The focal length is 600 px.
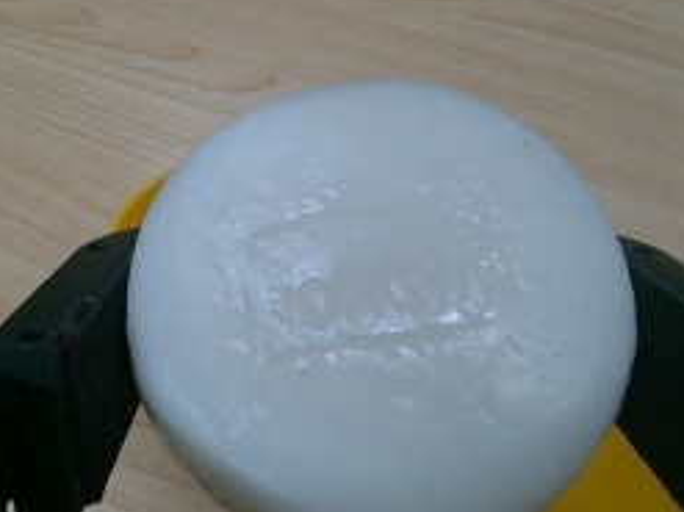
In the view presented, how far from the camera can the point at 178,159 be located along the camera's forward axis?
0.654ft

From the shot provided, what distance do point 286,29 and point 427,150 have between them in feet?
0.525

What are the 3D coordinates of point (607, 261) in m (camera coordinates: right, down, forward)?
(0.034, 0.001, 0.078)

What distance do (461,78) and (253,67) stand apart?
0.073 meters

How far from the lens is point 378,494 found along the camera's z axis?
6.6 centimetres

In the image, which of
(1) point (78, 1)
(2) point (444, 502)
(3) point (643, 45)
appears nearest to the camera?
(2) point (444, 502)

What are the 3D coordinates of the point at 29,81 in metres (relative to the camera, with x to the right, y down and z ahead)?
(-0.116, -0.065, 0.216)

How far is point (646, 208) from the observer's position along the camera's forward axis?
0.186 metres

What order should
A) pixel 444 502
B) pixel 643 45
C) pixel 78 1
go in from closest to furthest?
1. pixel 444 502
2. pixel 643 45
3. pixel 78 1

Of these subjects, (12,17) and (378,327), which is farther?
(12,17)

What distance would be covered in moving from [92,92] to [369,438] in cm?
19.0

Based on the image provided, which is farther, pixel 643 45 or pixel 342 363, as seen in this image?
pixel 643 45

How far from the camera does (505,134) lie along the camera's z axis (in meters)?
0.083

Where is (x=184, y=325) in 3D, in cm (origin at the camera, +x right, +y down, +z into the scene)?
(-1.9, 0.8, 7.3)

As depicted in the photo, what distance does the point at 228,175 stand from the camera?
3.11 inches

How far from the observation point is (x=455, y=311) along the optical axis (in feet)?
0.237

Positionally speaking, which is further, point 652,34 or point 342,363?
point 652,34

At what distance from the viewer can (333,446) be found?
2.65 inches

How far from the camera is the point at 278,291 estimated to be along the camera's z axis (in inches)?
2.86

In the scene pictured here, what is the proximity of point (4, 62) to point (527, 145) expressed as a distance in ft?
0.702

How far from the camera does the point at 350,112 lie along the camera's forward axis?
0.274 feet

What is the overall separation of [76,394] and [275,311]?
25 millimetres
